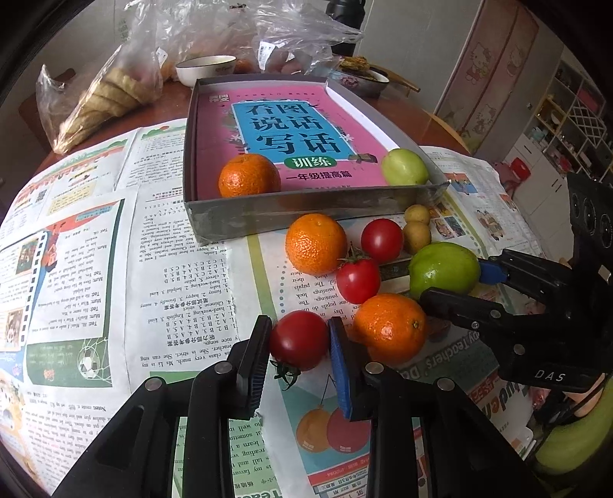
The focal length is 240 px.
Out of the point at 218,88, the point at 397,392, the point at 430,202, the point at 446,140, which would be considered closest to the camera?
the point at 397,392

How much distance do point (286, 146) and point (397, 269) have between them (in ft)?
0.520

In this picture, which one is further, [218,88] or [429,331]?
[218,88]

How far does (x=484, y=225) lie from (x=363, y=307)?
23.8 cm

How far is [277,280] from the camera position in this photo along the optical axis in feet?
0.491

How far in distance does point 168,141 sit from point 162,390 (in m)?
0.268

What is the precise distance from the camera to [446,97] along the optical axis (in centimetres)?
113.2

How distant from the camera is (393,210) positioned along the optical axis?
0.192 metres

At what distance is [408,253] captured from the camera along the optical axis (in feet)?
0.592

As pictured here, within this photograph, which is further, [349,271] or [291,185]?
[291,185]

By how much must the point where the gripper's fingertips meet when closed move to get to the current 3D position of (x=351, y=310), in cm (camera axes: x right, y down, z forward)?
(3.2, -0.4, 1.7)

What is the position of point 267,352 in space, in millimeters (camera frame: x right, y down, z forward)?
(-16, 41, 101)

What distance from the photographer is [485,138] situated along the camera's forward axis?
5.105ft

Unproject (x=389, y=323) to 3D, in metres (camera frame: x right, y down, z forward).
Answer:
(0.043, 0.030, 0.108)

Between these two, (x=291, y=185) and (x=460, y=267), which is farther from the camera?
(x=291, y=185)

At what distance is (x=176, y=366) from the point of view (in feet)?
0.363

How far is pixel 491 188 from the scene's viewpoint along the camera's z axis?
12.14 inches

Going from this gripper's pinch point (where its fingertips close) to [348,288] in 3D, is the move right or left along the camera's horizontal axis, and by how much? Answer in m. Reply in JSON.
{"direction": "right", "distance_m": 0.027}

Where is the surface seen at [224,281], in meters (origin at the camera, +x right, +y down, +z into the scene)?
(-0.049, 0.012, 0.144)

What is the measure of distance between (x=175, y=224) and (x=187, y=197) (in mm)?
43

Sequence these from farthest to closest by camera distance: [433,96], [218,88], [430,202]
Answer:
[433,96] > [218,88] > [430,202]

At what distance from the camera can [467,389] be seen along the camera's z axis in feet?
0.406

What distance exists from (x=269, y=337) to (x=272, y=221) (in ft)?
0.264

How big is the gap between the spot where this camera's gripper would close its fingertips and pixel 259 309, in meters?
0.027

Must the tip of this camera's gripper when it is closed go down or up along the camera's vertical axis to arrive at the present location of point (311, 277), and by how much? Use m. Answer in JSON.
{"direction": "up", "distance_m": 0.025}

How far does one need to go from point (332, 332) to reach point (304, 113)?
0.939 feet

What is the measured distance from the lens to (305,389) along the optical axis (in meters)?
0.116
